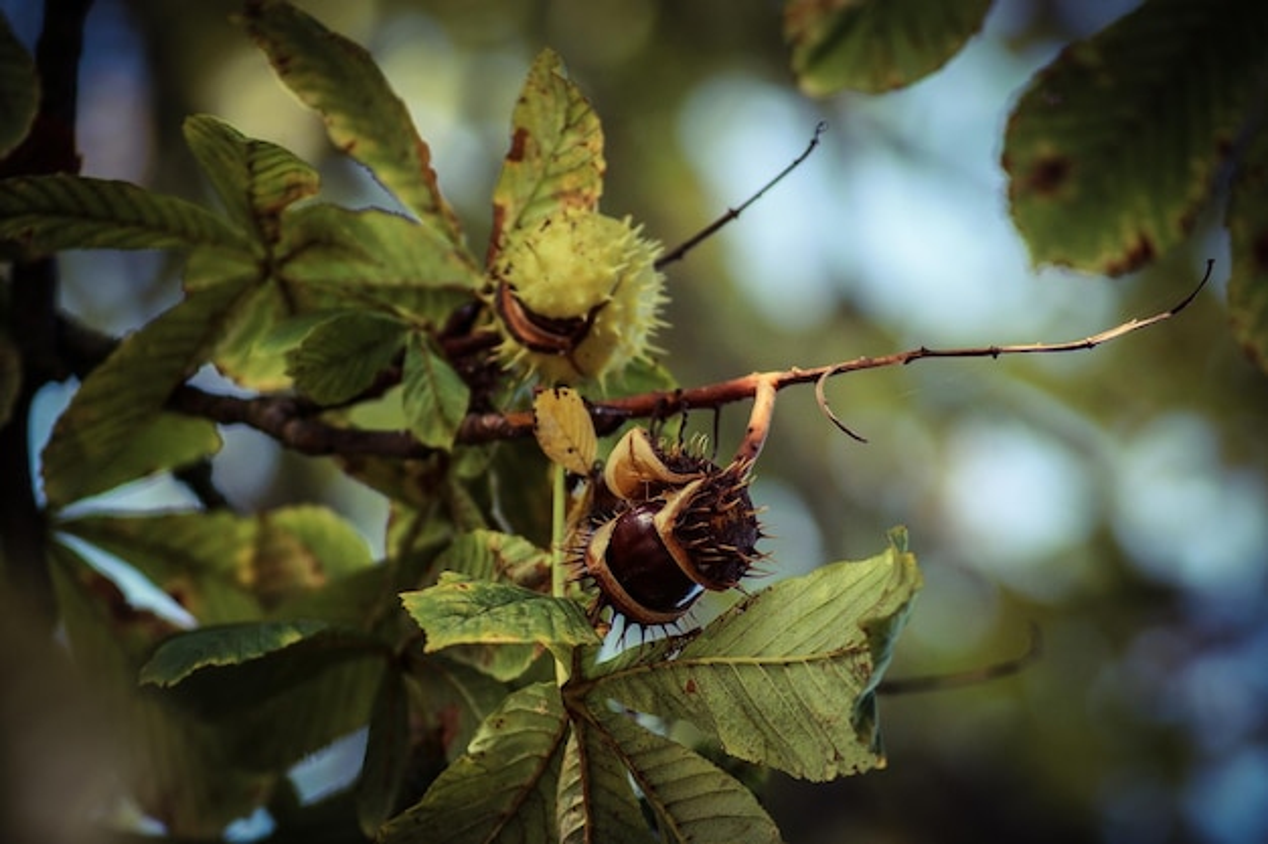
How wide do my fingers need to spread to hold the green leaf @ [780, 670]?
around 4.8 cm
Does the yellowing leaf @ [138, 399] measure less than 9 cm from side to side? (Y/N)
Y
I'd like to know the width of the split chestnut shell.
around 4.8 cm
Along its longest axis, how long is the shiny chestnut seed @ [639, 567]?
around 3.0 cm
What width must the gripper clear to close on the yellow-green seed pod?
around 5.1 cm
